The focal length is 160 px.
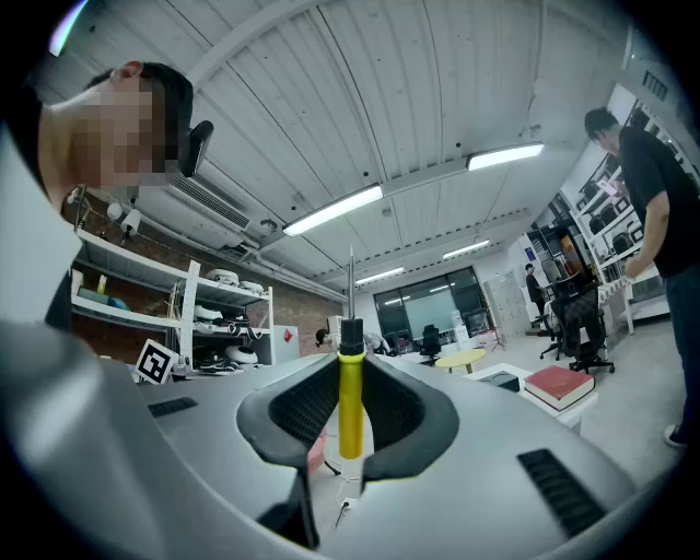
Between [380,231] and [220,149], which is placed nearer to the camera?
[220,149]

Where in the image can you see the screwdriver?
[348, 399]

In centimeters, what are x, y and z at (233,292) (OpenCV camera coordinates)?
(-131.1, 20.2, 162.7)

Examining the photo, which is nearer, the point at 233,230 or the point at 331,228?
the point at 233,230

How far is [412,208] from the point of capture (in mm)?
2503

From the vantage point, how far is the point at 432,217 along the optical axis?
278.9 cm

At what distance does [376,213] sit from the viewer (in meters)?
2.522

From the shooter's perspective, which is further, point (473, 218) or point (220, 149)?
point (473, 218)

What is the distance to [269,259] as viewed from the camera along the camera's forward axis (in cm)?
322.1

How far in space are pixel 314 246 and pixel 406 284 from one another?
3612 mm

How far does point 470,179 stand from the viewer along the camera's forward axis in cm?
198.0

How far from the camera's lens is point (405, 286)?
548.4 centimetres

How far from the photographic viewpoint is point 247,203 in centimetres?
183.0

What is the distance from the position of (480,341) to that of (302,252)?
511.8 centimetres

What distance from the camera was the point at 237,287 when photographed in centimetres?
174.9

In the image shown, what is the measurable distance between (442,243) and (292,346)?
11.629ft

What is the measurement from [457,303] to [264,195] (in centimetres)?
570.1

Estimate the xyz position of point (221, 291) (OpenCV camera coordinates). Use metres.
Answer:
(-1.414, 0.186, 1.543)
